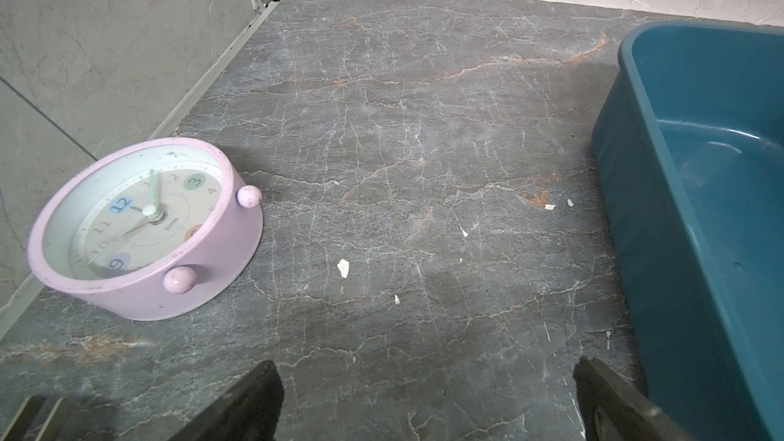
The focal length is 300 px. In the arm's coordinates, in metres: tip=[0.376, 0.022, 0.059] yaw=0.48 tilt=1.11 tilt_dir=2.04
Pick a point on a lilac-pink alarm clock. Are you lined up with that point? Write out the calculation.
Lilac-pink alarm clock: at (140, 232)
Spot straight below the gripper: (426, 404)
Error right in the image ≈ -0.141 m
Error up in the image ≈ 0.065 m
Image right, in the arm's axes = (cos(yaw), sin(yaw)) = (cos(0.48), sin(0.48)) = (0.887, 0.462)
Image up, in the arm's axes = (-sin(yaw), cos(yaw)) = (-0.462, 0.887)
Move = error right × image right + error up × image up = -0.141 × (0.887, 0.462) + 0.065 × (-0.462, 0.887) = (-0.155, -0.007) m
Goal = tip + move = (0.376, 0.022) + (-0.155, -0.007) = (0.221, 0.015) m
Distance to move = √((-0.155)² + (-0.007)²) = 0.155 m
Lined up (within 0.02 m)? 0.155 ≥ 0.02, so no
